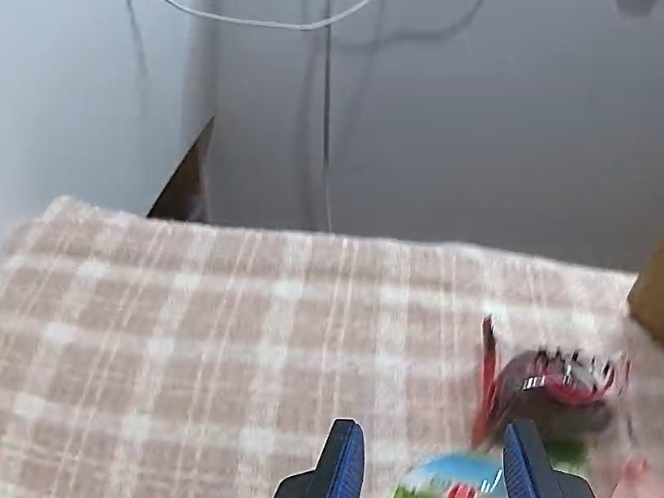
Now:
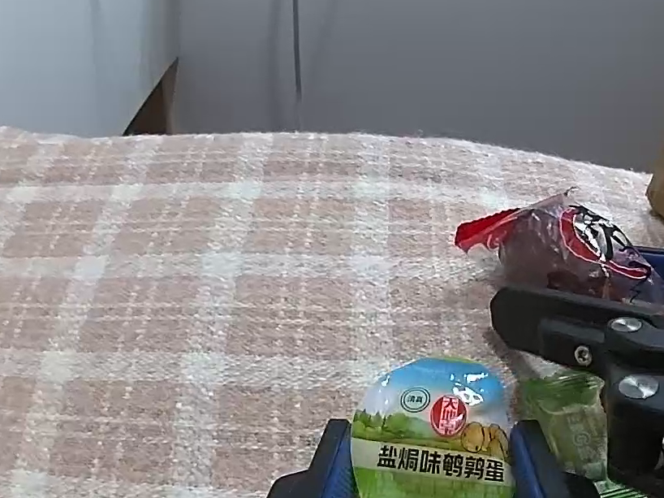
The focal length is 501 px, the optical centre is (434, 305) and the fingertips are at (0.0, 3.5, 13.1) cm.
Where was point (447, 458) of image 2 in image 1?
out of view
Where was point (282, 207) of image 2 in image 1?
[320, 308]
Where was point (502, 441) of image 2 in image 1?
out of view
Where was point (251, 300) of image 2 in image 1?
[296, 388]
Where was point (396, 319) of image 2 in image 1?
[409, 410]
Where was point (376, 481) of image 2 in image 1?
out of view
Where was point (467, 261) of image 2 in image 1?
[467, 364]
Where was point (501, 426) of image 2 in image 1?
out of view
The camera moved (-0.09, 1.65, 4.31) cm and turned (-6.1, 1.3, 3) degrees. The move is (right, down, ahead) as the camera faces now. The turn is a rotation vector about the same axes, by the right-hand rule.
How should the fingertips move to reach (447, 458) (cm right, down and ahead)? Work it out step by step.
Match in image 1: out of view, so can't triangulate
Estimated depth ≈ 11.1 cm
Right of the camera = (x - centre x) × depth / focal length = (447 - 434) × 11.1 / 501 = 0.3 cm
Down from the camera = (y - centre y) × depth / focal length = (458 - 305) × 11.1 / 501 = 3.4 cm
From the fingertips = (right, down, depth) - fingertips = (0.3, 3.4, 11.1) - (0.0, 3.5, 13.1) = (0.3, -0.1, -2.0) cm
Would the fingertips close on that exact spot? yes
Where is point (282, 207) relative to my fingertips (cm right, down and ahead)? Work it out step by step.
Match in image 1: (320, 308)
Lens distortion: too large to triangulate
Estimated depth ≈ 17.1 cm
Right of the camera ≈ -5.5 cm
Down from the camera ≈ -3.5 cm
From the fingertips = (right, down, depth) - fingertips = (-5.5, -3.5, 17.1) - (0.0, 3.5, 13.1) = (-5.5, -7.0, 4.0) cm
Would the fingertips close on that exact spot? no
